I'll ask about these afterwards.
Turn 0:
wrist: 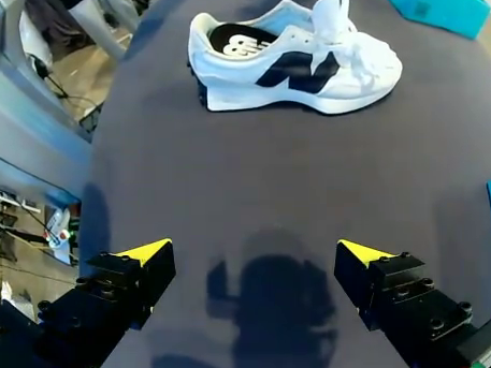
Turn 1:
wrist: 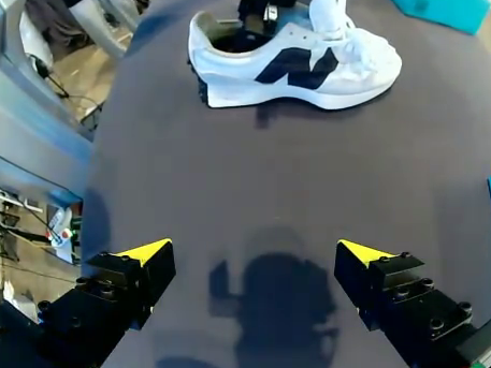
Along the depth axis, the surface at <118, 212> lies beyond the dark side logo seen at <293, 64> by fifty-eight millimetres.
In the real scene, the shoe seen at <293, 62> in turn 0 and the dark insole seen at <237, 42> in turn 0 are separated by seventy-eight millimetres, point to point.
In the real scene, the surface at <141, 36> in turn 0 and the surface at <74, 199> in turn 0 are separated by six hundred six millimetres, point to point.
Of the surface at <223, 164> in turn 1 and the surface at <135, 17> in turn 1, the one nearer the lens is the surface at <223, 164> in turn 1.
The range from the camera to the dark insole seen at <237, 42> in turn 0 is two hundred thirty-five millimetres.
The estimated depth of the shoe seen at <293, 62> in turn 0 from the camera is two hundred fourteen millimetres.
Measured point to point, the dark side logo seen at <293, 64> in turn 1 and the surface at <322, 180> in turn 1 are one hundred thirty-seven millimetres apart.
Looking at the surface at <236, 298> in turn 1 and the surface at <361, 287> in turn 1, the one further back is the surface at <236, 298> in turn 1.
